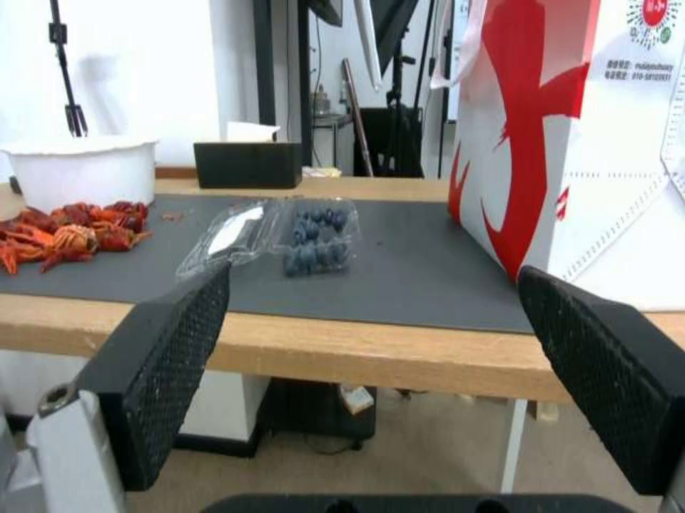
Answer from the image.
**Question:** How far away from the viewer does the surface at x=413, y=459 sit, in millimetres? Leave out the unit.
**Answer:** 1188

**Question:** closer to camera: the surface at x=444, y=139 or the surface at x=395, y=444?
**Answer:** surface at x=395, y=444

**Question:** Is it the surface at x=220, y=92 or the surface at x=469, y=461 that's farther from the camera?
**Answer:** surface at x=469, y=461

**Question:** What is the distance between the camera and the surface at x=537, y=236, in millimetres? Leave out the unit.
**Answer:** 315

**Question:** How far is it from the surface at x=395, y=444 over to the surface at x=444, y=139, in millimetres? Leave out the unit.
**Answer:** 2056

